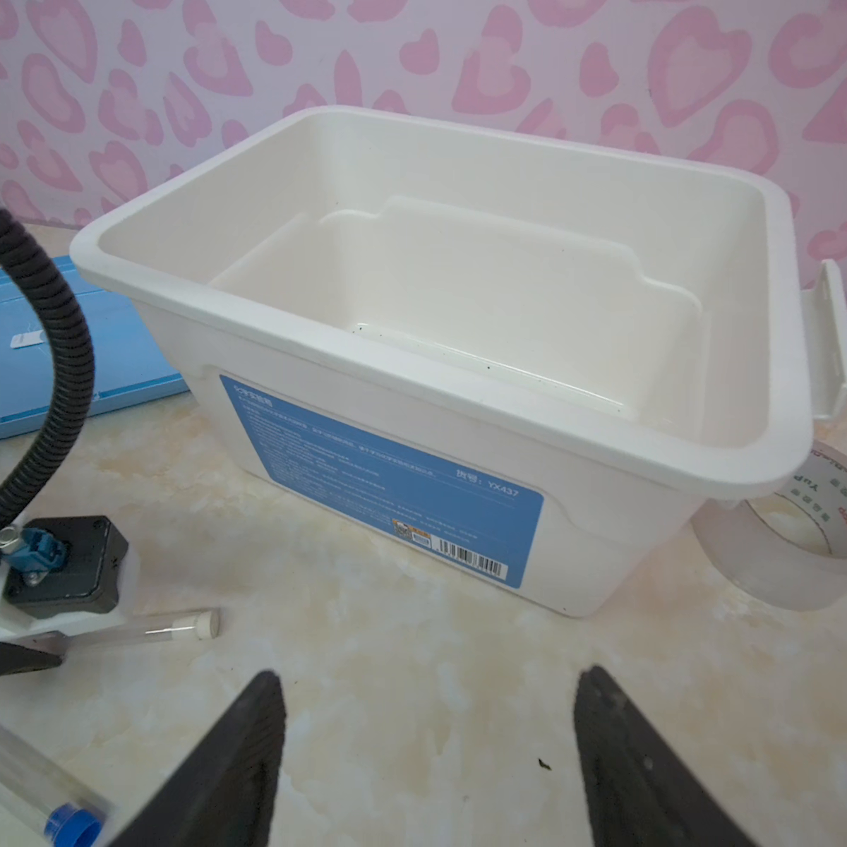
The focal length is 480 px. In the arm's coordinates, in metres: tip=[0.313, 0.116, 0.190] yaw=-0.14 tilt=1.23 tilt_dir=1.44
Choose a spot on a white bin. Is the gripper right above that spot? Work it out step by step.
White bin: pixel (483, 333)
Going straight down, the gripper lands at: (431, 819)
Gap right in the image ≈ 0.051 m
Gap up in the image ≈ 0.308 m
Image right, in the arm's axes = (cos(yaw), sin(yaw)) = (cos(-0.14), sin(-0.14)) = (0.990, -0.140)
Image up, in the arm's axes = (-sin(yaw), cos(yaw)) = (0.140, 0.990)
Move = gap right × image right + gap up × image up = 0.051 × (0.990, -0.140) + 0.308 × (0.140, 0.990) = (0.094, 0.298) m
Goal = tip + move = (0.313, 0.116) + (0.094, 0.298) = (0.407, 0.414) m
Distance to move = √(0.094² + 0.298²) = 0.312 m
Lined up (within 0.02 m)? 0.312 ≥ 0.02, so no
